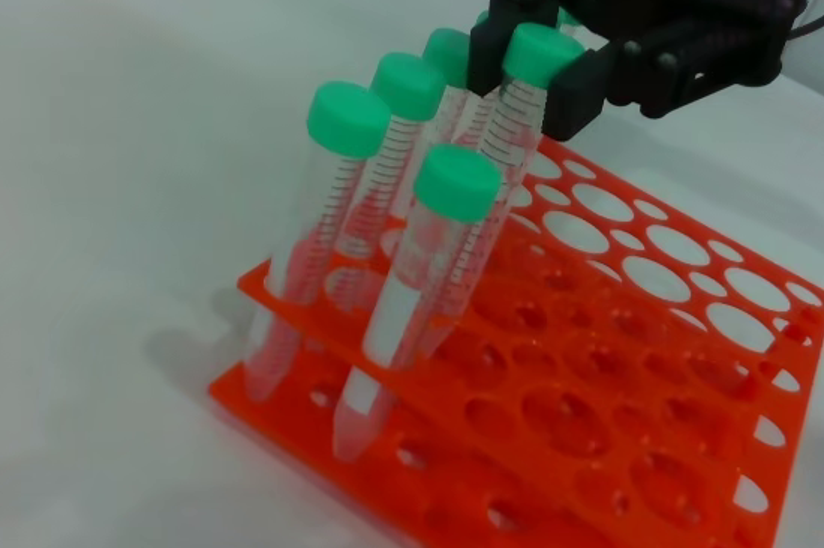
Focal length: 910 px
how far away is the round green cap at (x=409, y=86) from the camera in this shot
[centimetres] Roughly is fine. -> Roughly 26 centimetres.
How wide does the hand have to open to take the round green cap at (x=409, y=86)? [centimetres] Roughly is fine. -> I'd estimate 2 centimetres.
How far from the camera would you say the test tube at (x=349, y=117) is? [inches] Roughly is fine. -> Looks like 9 inches.
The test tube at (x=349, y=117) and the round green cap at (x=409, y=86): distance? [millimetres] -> That's roughly 35 millimetres.
